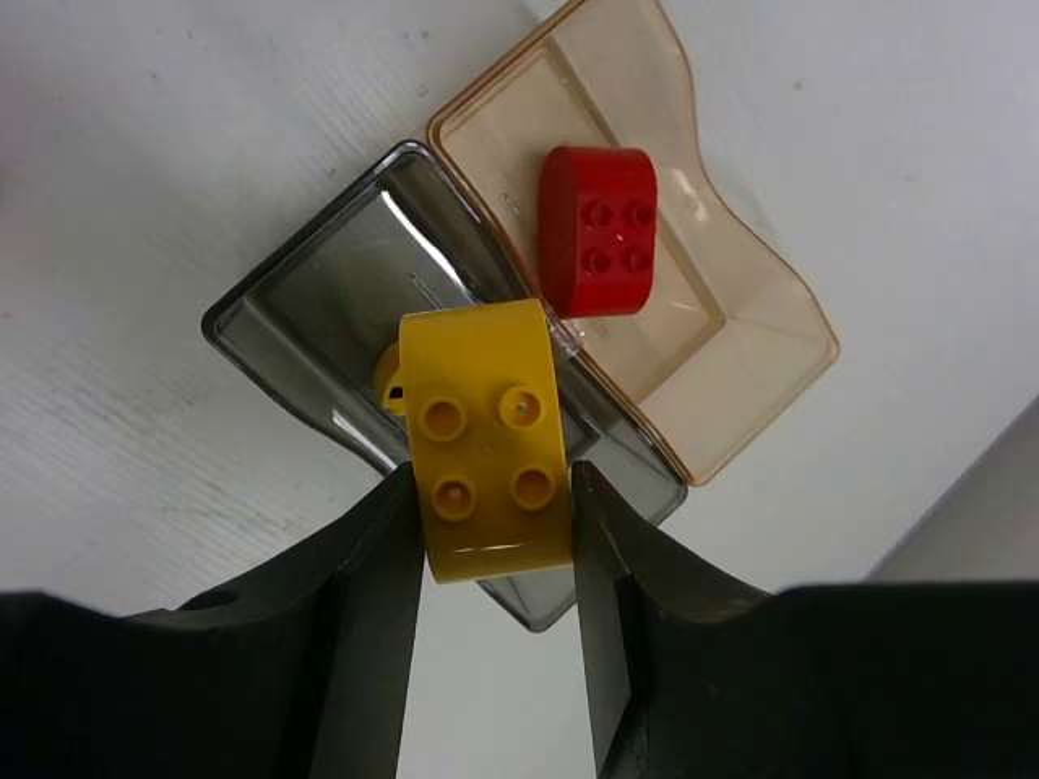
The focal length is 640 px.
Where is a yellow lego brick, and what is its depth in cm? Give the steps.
Pixel: (474, 372)
Edges: (465, 309), (503, 574)
Size in the image = sqrt((503 - 465)^2 + (574 - 309)^2) = 268 px
Physical size: about 5.8 cm
Distance from the camera = focal length * physical size / size in the image = 640 * 5.8 / 268 = 13.9 cm
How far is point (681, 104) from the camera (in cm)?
26.4
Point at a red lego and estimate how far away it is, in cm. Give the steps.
Pixel: (596, 193)
Edges: (598, 148), (598, 315)
Size in the image = 315 - 148 = 167 px
Physical size: about 5.9 cm
Distance from the camera = focal length * physical size / size in the image = 640 * 5.9 / 167 = 22.6 cm
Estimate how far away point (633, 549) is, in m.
0.092
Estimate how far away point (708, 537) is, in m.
0.339
